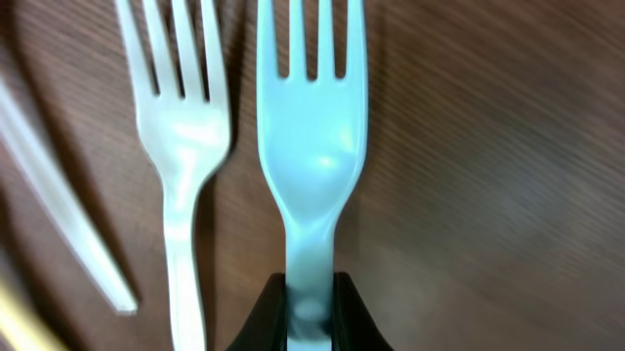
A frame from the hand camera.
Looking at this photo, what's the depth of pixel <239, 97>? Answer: 3.5 in
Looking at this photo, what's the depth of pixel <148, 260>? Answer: 4.6 in
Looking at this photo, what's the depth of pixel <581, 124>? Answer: 3.5 in
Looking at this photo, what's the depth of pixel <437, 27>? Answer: 3.2 in
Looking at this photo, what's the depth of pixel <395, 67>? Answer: 3.3 in
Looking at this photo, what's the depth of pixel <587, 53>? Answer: 3.2 in
